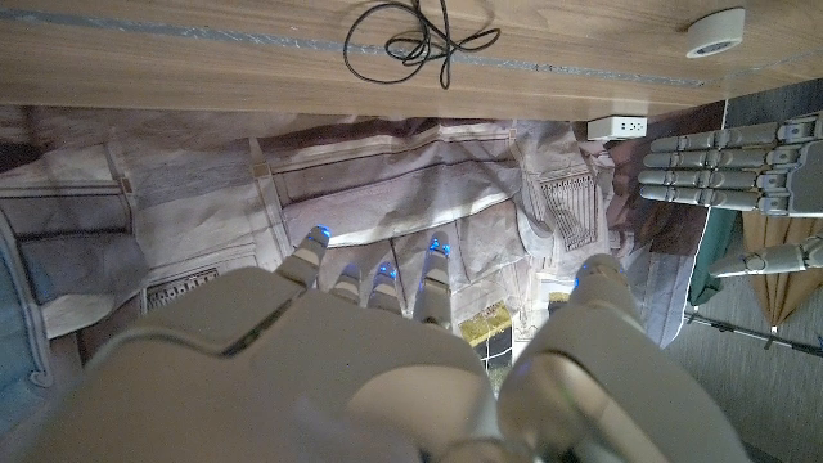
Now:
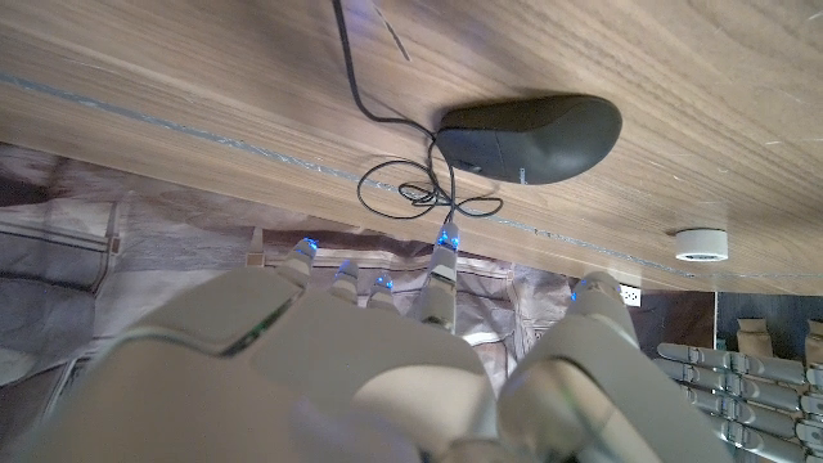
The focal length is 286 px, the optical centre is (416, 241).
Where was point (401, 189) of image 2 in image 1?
[389, 48]
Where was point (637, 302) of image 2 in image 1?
[642, 133]
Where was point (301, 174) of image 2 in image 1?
[279, 57]
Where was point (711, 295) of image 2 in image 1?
[721, 104]
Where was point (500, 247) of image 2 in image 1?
[499, 101]
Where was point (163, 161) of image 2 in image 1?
[131, 82]
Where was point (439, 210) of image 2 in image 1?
[430, 67]
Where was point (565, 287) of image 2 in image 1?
[569, 133]
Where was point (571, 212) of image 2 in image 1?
[574, 29]
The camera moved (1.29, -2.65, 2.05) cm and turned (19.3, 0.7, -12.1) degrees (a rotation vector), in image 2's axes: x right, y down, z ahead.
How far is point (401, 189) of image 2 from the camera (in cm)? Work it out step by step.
In image 1: (389, 48)
Lens distortion: small, but non-square pixels can throw off triangulation
Estimated depth ≈ 32.8 cm
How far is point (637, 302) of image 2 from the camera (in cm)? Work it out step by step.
In image 1: (642, 133)
Lens distortion: small, but non-square pixels can throw off triangulation
Estimated depth ≈ 78.1 cm
